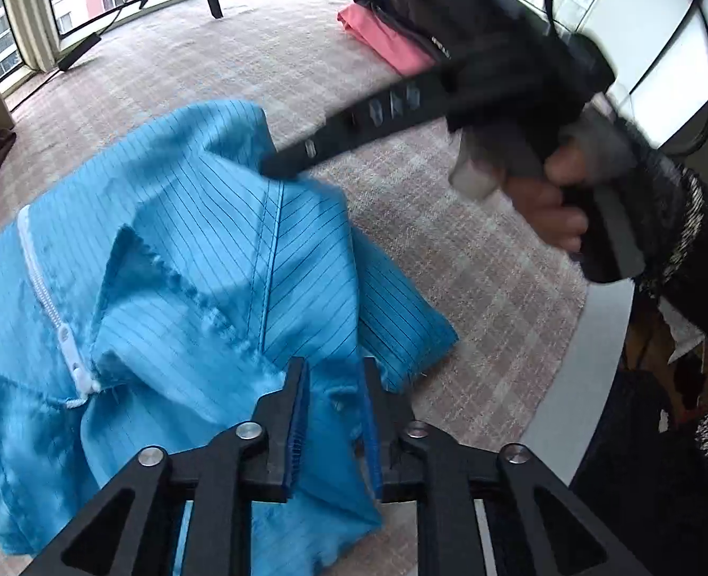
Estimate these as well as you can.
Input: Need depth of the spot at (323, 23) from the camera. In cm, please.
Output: 33.5
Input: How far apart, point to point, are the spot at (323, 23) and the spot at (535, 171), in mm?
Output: 394
